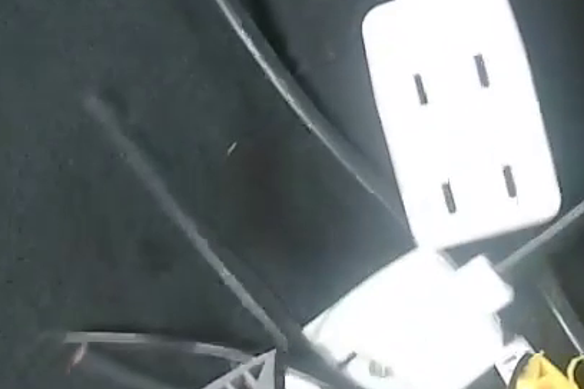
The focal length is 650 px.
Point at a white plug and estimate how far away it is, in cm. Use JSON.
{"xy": [407, 321], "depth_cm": 13.8}
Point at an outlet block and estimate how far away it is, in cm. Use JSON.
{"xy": [464, 99], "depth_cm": 13.9}
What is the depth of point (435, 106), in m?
0.14
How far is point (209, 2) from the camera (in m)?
0.15
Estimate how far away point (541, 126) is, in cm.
13.8
